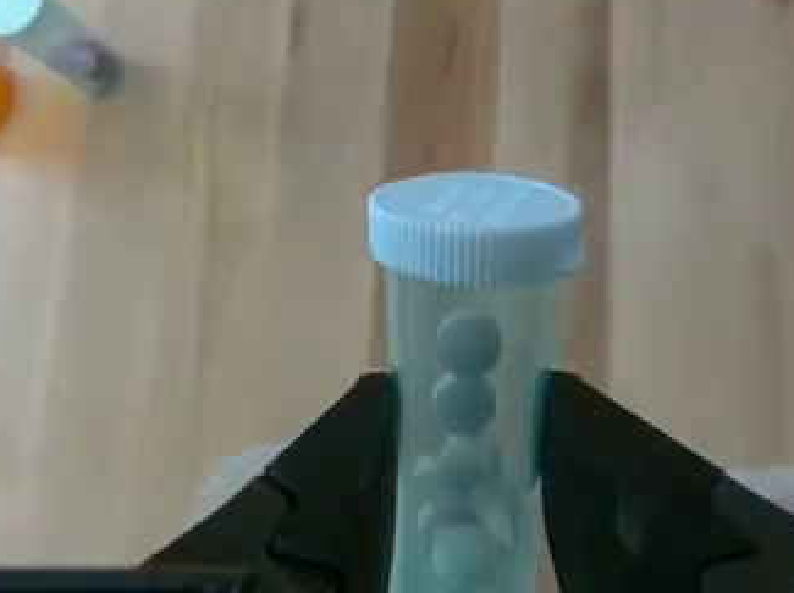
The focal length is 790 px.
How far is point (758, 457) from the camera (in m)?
0.272
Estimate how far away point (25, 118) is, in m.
0.359
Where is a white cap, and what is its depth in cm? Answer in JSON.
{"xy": [472, 230], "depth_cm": 9.1}
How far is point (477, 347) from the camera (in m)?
0.096
